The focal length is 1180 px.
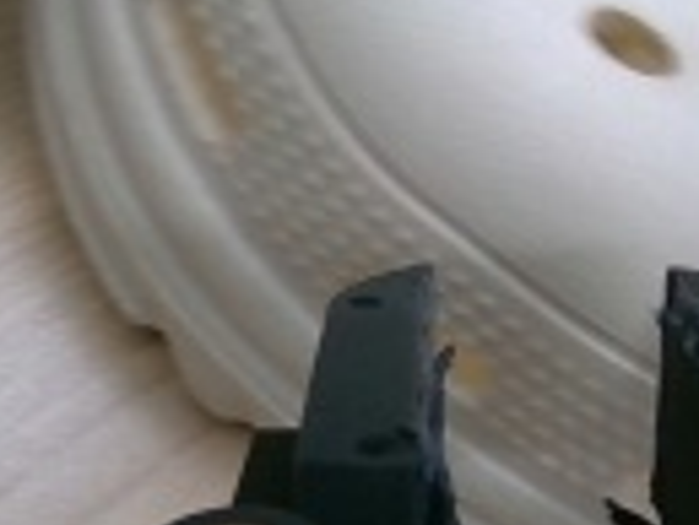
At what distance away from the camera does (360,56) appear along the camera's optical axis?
0.114m

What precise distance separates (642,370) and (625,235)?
0.013m

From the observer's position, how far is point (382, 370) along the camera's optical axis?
0.270 feet

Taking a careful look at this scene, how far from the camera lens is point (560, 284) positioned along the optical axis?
0.363ft

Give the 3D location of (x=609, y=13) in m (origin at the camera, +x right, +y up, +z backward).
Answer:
(0.025, 0.023, -0.112)

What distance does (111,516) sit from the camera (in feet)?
0.460

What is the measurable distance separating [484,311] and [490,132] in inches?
0.69

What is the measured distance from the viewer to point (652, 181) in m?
0.107

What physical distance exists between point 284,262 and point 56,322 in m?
0.038

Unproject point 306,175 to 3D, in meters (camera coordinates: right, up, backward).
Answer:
(-0.004, 0.008, -0.119)

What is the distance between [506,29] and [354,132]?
0.68 inches

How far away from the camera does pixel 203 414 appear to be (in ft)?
0.489

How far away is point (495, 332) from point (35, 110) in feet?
0.214

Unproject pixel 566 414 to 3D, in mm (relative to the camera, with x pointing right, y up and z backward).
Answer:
(22, -15, -116)

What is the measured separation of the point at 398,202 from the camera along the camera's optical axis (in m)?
0.115

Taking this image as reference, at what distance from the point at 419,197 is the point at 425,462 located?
0.043 m

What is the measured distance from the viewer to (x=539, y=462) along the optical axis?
0.120m

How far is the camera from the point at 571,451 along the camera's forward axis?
0.385ft
